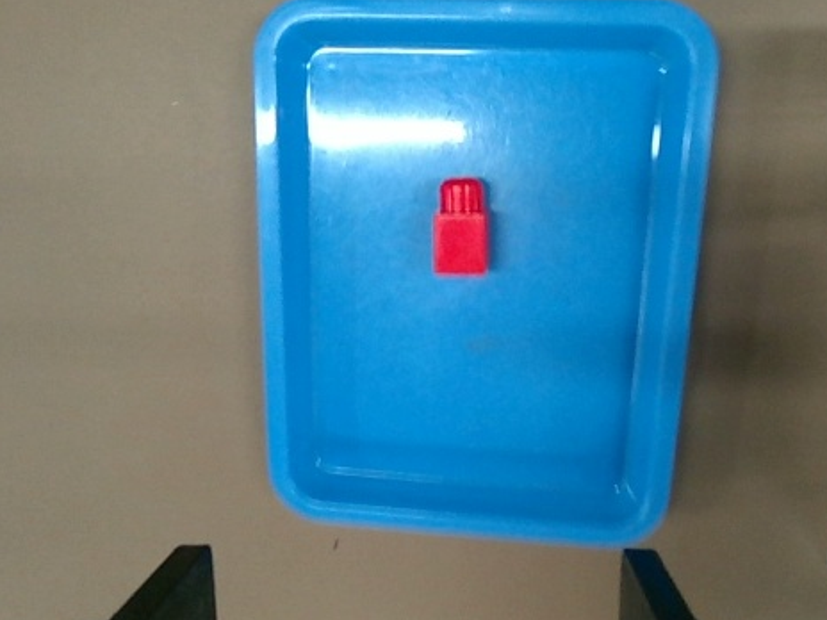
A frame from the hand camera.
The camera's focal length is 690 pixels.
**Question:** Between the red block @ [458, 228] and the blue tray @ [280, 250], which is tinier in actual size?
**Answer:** red block

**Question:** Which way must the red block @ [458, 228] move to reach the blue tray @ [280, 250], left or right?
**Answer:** left

